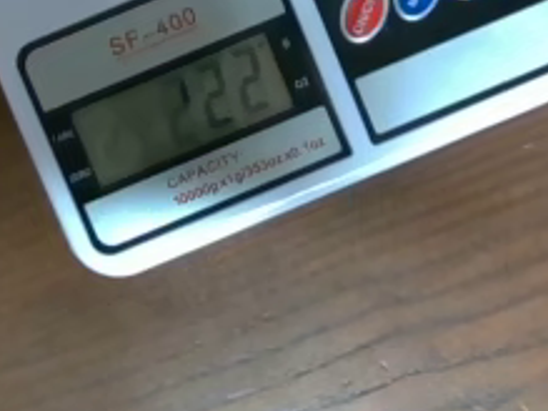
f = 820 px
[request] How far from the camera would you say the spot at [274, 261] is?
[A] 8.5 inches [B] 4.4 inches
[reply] [A]
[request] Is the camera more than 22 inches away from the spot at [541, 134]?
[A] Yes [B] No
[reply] [B]
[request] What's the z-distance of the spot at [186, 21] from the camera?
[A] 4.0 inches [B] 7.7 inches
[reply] [B]
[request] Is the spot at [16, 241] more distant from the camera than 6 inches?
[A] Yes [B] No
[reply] [A]
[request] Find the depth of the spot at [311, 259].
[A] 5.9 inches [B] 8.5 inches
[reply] [B]
